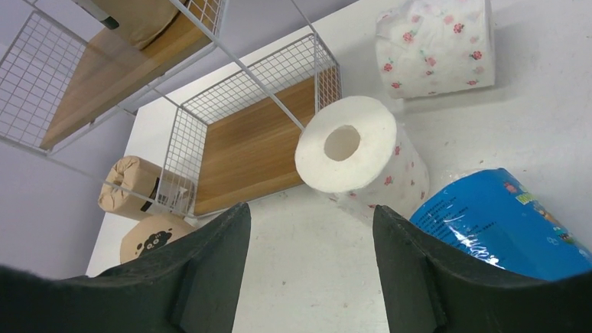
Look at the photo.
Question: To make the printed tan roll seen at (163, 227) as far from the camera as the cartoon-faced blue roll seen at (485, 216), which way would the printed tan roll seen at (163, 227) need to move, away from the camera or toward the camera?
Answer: toward the camera

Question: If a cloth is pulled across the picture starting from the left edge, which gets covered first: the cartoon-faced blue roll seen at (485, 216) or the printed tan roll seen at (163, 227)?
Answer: the printed tan roll

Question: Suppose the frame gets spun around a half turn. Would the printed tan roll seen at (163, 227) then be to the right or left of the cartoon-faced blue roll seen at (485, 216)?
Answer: right

